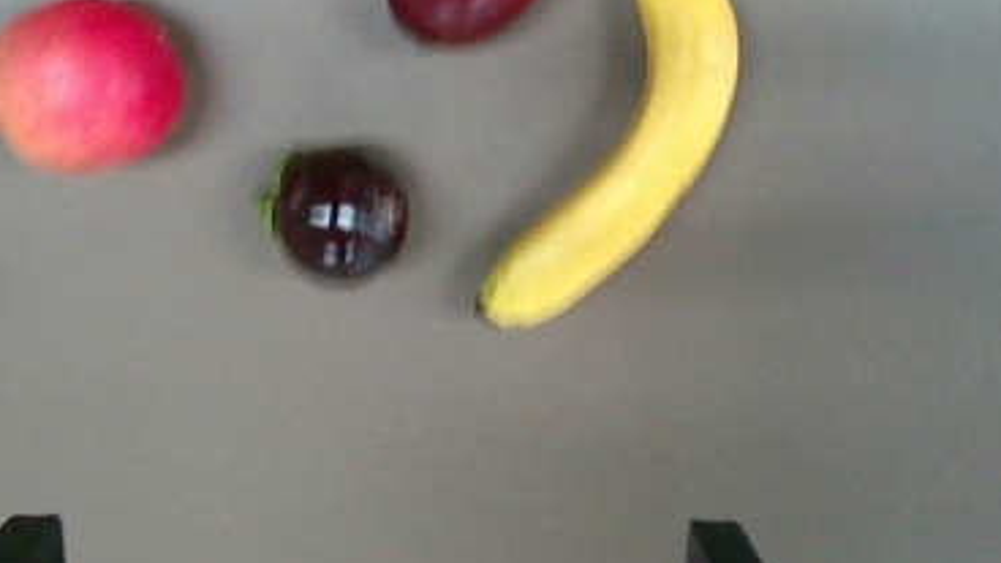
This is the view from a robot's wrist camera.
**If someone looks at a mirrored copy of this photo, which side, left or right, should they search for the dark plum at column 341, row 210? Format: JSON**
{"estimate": "right"}

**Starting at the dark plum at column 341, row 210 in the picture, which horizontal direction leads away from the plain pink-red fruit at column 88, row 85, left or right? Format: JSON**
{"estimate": "right"}

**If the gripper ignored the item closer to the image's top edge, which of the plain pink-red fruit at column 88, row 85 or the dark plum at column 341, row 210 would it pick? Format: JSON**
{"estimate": "the dark plum"}

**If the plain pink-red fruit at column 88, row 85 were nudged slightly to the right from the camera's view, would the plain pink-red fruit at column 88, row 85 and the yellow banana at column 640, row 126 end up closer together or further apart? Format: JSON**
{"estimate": "closer together"}

